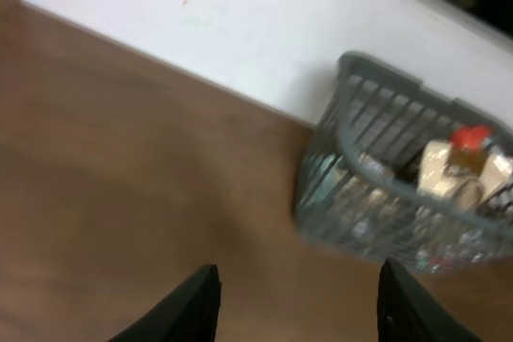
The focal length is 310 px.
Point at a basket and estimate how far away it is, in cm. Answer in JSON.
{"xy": [366, 214], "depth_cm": 49.1}
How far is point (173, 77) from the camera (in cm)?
74.0
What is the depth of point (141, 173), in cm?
57.1
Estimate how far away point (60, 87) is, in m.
0.607
